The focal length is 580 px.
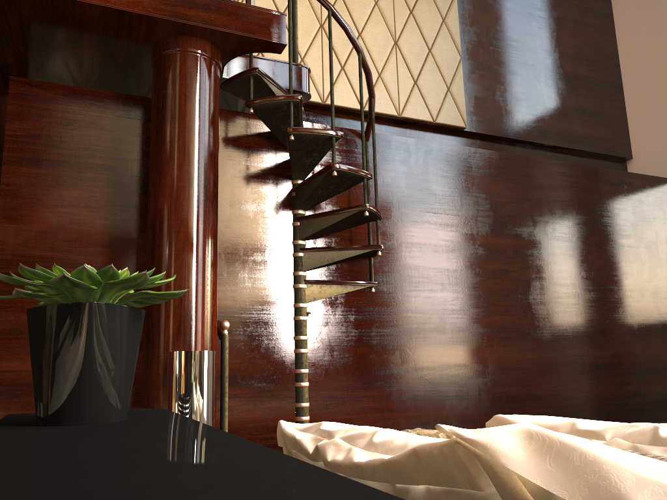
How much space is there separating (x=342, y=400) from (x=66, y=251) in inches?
60.2

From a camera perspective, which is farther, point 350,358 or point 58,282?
point 350,358

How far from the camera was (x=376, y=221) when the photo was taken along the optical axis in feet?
10.0

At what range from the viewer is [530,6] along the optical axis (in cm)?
506

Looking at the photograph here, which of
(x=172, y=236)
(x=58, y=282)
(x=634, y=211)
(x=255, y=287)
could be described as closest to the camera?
(x=58, y=282)

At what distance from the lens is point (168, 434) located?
570 mm

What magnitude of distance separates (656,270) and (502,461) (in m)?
4.43

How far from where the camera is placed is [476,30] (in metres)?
4.73

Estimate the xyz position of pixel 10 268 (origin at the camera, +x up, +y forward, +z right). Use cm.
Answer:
(-8, 250, -140)

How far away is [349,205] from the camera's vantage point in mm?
3251

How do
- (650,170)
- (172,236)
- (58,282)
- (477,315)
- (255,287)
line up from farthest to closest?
(650,170) > (477,315) > (255,287) > (172,236) > (58,282)

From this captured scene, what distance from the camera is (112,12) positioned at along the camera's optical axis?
2.43 metres

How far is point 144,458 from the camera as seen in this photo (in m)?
0.42

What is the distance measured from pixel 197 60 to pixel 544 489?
8.46 ft

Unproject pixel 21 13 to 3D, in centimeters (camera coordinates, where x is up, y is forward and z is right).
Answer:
(99, 242, -131)

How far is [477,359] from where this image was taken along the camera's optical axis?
11.2 ft

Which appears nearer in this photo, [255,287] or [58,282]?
[58,282]

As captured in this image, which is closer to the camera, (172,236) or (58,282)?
(58,282)

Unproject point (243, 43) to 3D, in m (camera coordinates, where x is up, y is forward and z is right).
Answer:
(0.96, 2.69, -0.42)

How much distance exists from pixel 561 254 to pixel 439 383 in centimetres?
130

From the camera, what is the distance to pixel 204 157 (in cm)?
256

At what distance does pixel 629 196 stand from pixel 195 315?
11.0 feet

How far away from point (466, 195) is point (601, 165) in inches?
87.9
